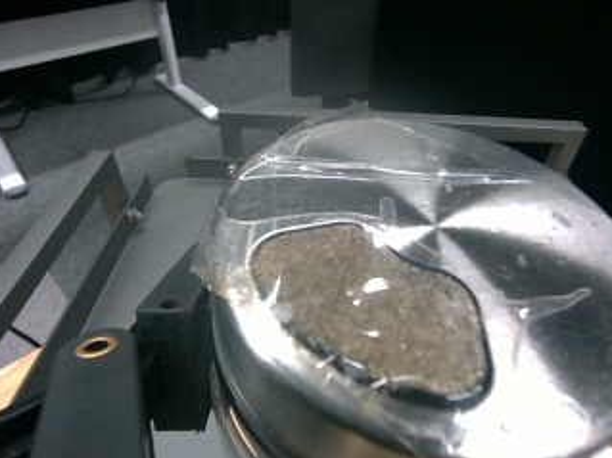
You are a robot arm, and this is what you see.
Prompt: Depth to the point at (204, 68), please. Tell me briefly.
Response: 2754 mm from the camera.

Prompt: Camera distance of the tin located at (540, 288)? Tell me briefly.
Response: Somewhere near 69 mm.

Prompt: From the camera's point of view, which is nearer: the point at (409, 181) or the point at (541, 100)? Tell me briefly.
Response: Looks like the point at (409, 181).

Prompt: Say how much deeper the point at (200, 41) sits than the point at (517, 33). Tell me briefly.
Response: by 1934 mm

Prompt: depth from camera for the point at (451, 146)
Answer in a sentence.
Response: That's 92 mm.

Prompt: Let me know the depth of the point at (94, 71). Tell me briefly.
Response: Maybe 2491 mm.

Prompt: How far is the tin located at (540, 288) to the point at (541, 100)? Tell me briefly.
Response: Roughly 851 mm in a straight line.

